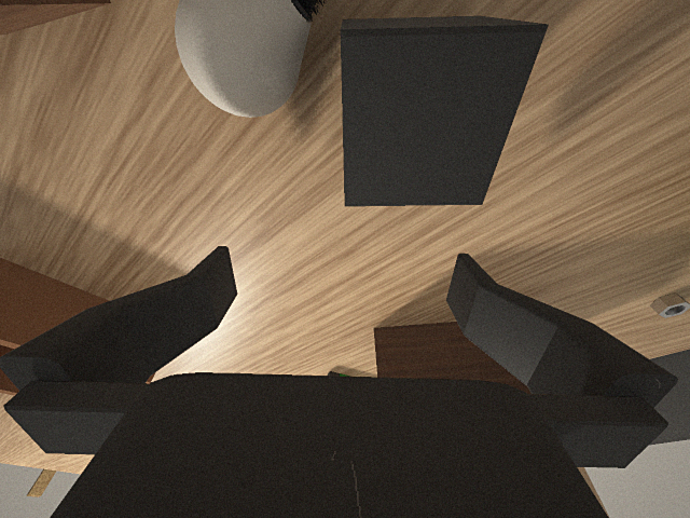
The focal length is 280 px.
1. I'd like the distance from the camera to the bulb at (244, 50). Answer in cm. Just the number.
6
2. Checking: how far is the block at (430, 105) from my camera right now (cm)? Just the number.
6
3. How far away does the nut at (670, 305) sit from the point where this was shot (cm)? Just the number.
15
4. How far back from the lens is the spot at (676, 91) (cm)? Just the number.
9
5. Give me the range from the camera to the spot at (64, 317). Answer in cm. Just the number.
15
